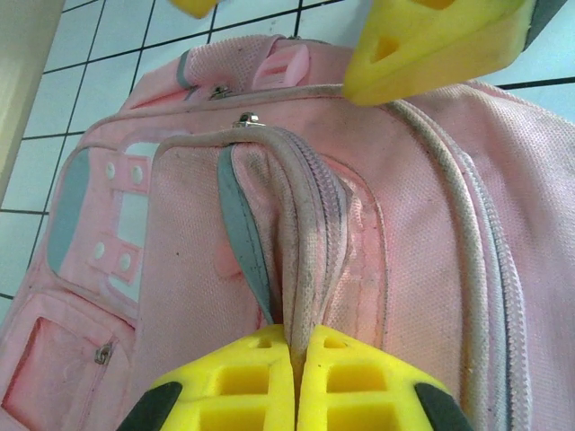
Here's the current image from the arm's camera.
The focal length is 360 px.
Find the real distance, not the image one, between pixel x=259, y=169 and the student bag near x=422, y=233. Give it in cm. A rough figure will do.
Straight line: 5 centimetres.
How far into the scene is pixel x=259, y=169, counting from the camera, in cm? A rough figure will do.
I'd say 10 centimetres.
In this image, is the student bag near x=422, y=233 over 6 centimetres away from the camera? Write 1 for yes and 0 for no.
1
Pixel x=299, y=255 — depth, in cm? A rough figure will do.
That's 9 centimetres.
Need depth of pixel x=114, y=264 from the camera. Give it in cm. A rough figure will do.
Its depth is about 24 centimetres.
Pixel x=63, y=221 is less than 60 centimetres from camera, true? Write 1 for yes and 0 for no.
1
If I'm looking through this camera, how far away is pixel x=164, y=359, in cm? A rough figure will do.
Maybe 16 centimetres.
